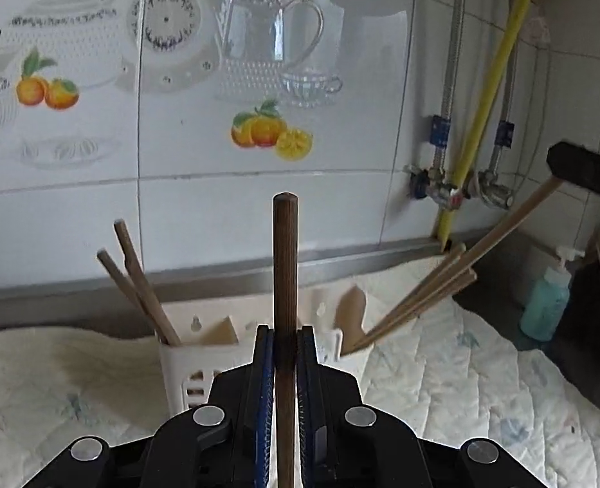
viewer distance to point [245, 259]: 0.485 m
point [478, 388] observed depth: 0.456 m
point [531, 60] distance to camera: 0.587 m
estimated depth of point [176, 379]: 0.293 m
point [478, 388] distance from point [245, 259]: 0.346 m
point [145, 305] depth from viewpoint: 0.247 m
range point [395, 93] to point [145, 305]: 0.408 m
3D distance between point [531, 60] and point [459, 100]: 0.230 m
